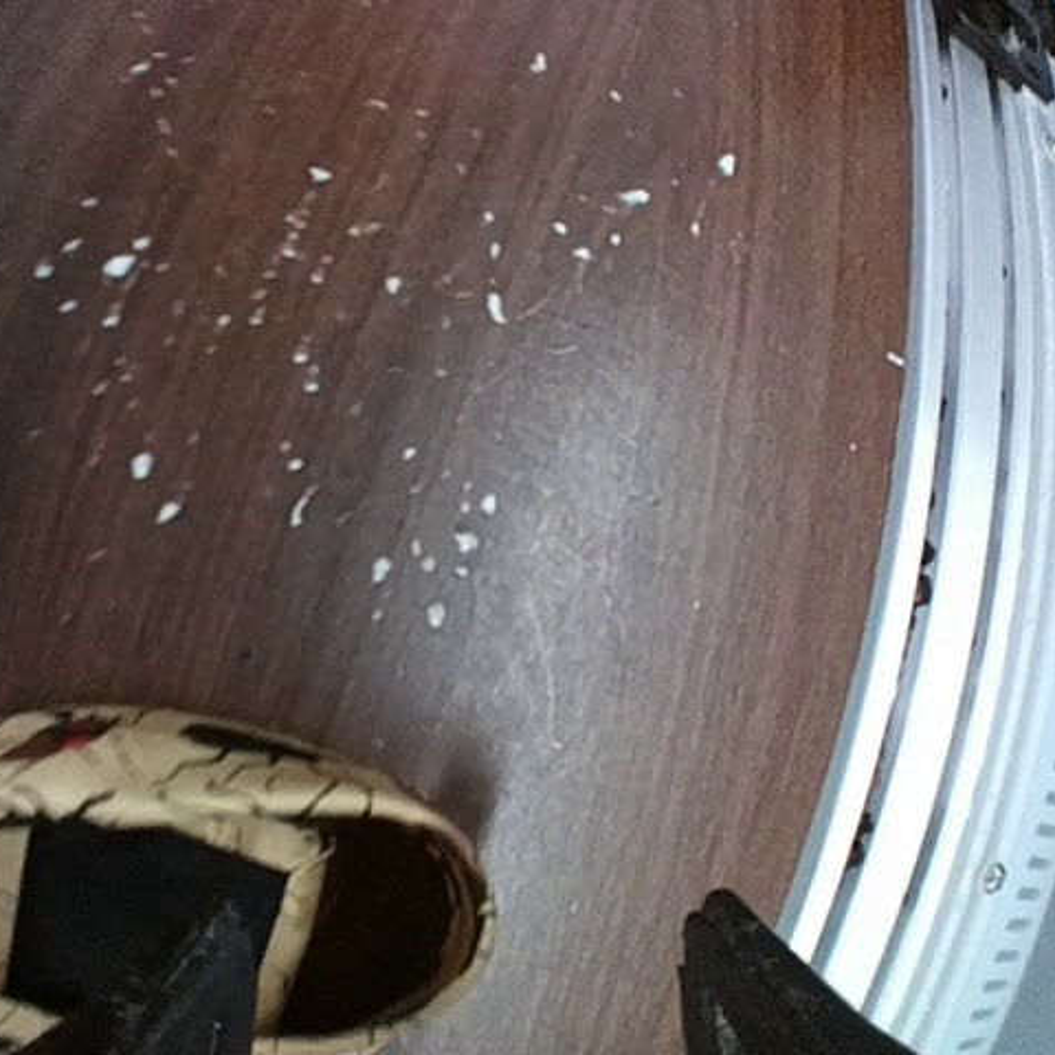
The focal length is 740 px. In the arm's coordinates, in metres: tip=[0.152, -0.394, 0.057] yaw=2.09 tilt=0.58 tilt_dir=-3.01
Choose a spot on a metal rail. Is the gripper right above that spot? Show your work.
Metal rail: pixel (992, 550)
Spot straight below the gripper: (417, 852)
Offset right in the image: about 0.170 m
Offset up in the image: about 0.062 m
Image right, in the arm's axes = (cos(yaw), sin(yaw)) = (cos(2.09), sin(2.09)) = (-0.496, 0.868)
Image up, in the arm's axes = (-sin(yaw), cos(yaw)) = (-0.868, -0.496)
Move = offset right * image right + offset up * image up = 0.170 * (-0.496, 0.868) + 0.062 * (-0.868, -0.496) = (-0.138, 0.117) m
Target = tip + move = (0.152, -0.394) + (-0.138, 0.117) = (0.014, -0.277) m
Length of the move = sqrt((-0.138)^2 + 0.117^2) = 0.181 m
Lined up (within 0.02 m)? 0.181 >= 0.02, so no
